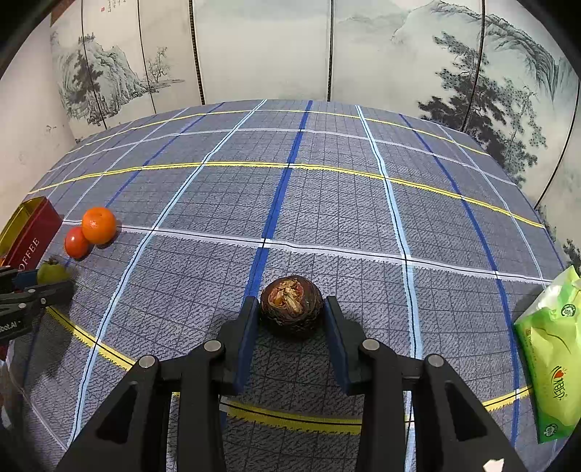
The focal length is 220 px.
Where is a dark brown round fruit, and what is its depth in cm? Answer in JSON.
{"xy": [291, 302], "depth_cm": 10.5}
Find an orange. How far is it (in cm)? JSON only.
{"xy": [100, 225], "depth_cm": 14.6}
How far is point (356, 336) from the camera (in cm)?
8.3
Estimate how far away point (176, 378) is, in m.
0.06
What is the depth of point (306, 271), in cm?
14.4
